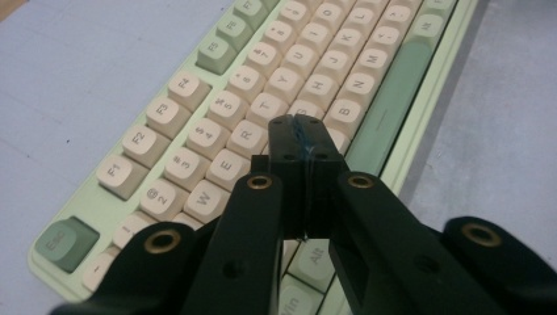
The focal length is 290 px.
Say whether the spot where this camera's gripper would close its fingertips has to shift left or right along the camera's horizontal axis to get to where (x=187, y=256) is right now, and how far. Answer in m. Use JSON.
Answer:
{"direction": "left", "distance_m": 0.023}

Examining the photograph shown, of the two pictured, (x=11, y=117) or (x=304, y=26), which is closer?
(x=304, y=26)

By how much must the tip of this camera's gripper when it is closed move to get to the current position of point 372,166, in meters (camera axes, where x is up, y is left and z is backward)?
(-0.008, -0.038, -0.024)

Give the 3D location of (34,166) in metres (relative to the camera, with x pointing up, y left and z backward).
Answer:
(-0.005, 0.166, -0.192)

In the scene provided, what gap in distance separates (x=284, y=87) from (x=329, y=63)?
0.094 feet

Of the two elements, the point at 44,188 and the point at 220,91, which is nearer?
the point at 220,91

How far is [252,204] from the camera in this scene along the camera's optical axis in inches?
2.74

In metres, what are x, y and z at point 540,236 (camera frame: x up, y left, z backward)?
(-0.037, -0.123, -0.134)

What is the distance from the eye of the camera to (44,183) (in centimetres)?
18.5

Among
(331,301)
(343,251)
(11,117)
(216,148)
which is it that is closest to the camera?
(343,251)

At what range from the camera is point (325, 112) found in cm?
15.1

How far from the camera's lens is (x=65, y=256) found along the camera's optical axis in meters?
0.12

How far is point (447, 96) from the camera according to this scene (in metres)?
0.17

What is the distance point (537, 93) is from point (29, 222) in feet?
1.03

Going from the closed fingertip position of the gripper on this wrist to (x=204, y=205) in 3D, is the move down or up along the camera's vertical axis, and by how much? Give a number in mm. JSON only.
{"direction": "down", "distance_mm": 26}

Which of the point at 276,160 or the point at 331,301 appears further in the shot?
the point at 331,301

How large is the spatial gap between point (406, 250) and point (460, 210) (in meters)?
0.11

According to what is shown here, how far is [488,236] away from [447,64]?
13.0 cm

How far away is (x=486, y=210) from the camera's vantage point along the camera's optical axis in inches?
5.58

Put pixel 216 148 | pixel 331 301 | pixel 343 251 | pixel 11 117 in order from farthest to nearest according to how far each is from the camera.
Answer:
pixel 11 117
pixel 216 148
pixel 331 301
pixel 343 251

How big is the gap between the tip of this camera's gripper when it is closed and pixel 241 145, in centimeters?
4.0

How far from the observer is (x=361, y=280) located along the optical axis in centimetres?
7.1

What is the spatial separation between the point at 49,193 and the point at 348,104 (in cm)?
19.3

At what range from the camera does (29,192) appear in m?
0.18

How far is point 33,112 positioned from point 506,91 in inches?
12.82

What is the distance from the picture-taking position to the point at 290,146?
0.306 ft

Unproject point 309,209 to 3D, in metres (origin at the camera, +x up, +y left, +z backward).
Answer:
(-0.016, -0.009, -0.087)
